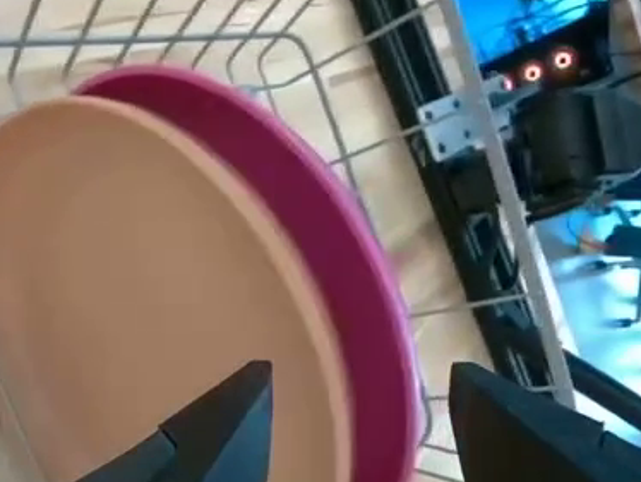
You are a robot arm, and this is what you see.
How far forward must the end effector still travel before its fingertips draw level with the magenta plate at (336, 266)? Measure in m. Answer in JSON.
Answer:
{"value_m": 0.048}
